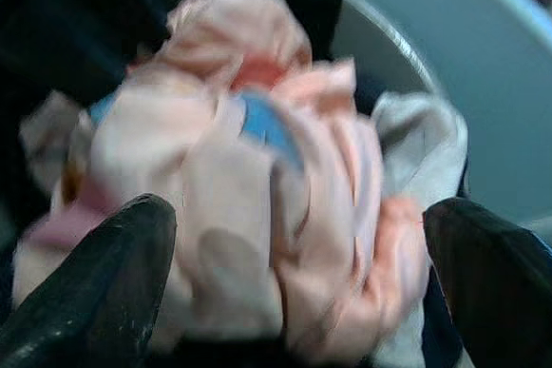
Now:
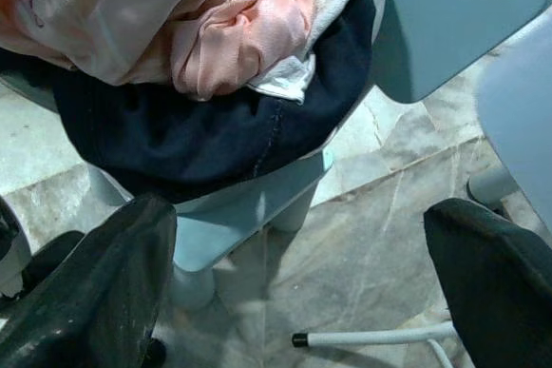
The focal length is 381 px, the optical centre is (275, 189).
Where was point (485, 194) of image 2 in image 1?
hidden
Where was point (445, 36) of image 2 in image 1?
[507, 190]
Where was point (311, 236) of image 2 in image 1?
hidden
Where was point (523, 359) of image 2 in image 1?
on the gripper
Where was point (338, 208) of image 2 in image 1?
hidden
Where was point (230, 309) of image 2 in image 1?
out of view
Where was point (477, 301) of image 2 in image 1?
on the gripper
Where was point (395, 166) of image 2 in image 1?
hidden
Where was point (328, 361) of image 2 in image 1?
out of view
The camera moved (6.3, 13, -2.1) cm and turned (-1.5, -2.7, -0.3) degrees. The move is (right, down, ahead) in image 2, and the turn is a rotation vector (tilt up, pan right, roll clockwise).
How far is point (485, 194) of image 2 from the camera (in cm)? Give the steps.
Match in image 1: hidden, so can't triangulate
Estimated depth ≈ 93.1 cm
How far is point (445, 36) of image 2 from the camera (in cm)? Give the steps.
Match in image 1: (507, 190)
Lens distortion: small
Corrected for the turn = (507, 190) rotated by (1.5, 2.7, 0.3) degrees = (532, 181)
Shift in y = 181 − 36 = 145 px
Pixels from centre = 181 − 189 = -8 px
Depth = (focal length × move down − pixels from centre × move ahead) ÷ shift = (381 × 13 − (-8) × (-2.1)) ÷ 145 = (4953 − 16.8) ÷ 145 = 4936.2 ÷ 145 = 34.0 cm
